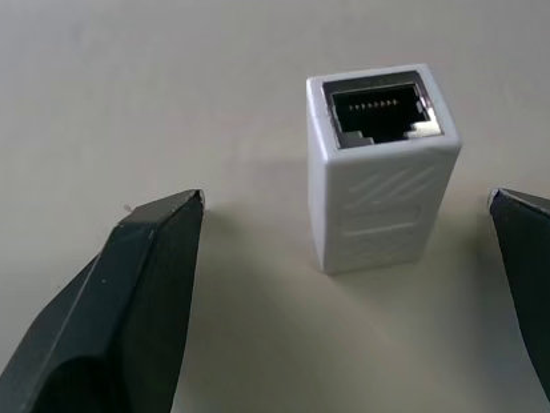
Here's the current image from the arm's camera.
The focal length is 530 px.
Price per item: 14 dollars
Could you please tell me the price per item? 14 dollars
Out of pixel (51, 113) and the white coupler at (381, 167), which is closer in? white coupler at (381, 167)
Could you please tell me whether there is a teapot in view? No, there isn't.
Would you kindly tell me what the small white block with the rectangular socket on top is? It is an Ethernet coupler.
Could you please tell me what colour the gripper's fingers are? The gripper's fingers are black.
